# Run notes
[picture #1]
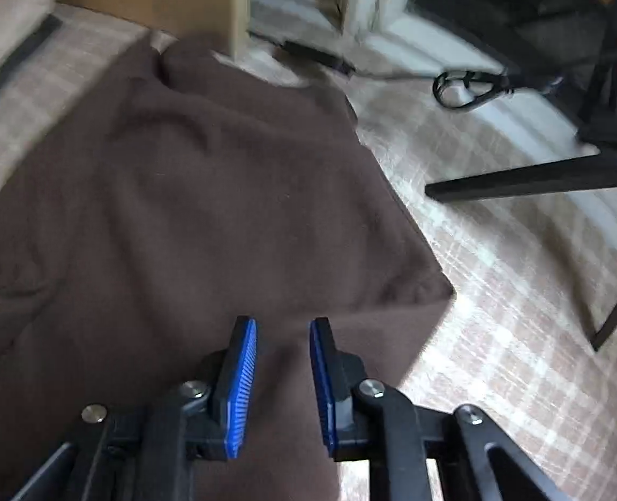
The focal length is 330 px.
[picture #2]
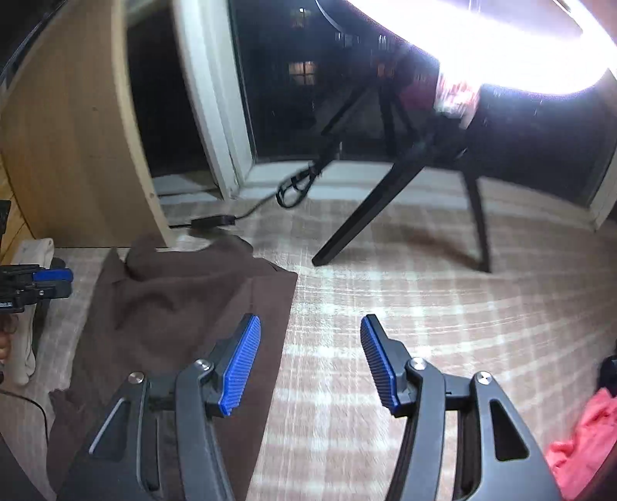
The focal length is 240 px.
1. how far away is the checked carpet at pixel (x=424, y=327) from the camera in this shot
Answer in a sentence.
It's roughly 187 mm from the lens.
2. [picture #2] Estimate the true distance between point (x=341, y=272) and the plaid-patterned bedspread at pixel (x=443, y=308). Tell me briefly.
Roughly 109 mm in a straight line.
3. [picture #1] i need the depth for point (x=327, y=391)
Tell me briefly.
84 mm, roughly.
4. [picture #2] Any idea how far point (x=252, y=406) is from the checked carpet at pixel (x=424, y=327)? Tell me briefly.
Best guess: 158 mm.
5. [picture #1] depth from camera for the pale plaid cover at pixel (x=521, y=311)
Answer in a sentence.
It's about 204 mm away.
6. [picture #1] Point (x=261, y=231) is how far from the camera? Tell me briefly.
Around 195 mm.
